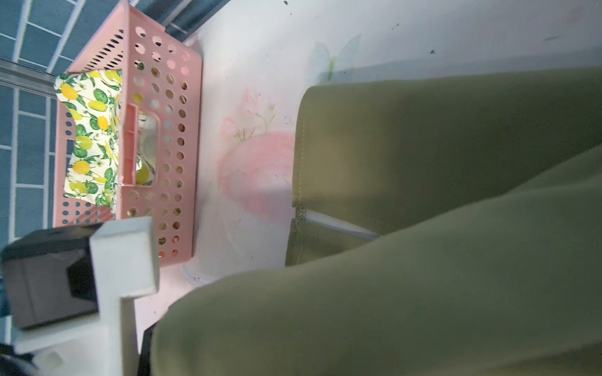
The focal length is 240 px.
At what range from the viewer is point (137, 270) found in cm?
7.5

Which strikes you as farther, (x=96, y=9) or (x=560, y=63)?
(x=96, y=9)

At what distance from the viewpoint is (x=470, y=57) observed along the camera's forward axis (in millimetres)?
135

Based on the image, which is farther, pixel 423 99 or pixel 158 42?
pixel 158 42

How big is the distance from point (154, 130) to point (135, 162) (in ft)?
0.134

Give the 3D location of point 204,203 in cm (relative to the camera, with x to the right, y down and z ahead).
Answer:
(-11.4, 1.8, 27.8)

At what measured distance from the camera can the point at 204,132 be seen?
282 mm

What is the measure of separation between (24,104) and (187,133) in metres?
0.434

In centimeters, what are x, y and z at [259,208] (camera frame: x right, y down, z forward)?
(-4.0, 1.9, 22.4)

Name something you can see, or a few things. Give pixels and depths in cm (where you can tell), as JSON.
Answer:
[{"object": "lemon-print skirt", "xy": [91, 136], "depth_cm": 41.1}, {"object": "pink perforated basket", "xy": [175, 147], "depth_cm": 26.2}, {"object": "olive cloth", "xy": [393, 292]}]

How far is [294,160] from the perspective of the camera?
192 mm

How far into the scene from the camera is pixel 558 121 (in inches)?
4.11

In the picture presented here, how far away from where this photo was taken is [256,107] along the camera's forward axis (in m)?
0.233

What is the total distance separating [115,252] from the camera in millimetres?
73

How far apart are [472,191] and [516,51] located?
0.227 feet

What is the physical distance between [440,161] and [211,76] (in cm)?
25.7

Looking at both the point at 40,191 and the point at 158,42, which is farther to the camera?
the point at 40,191

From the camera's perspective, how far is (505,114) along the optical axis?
0.115m
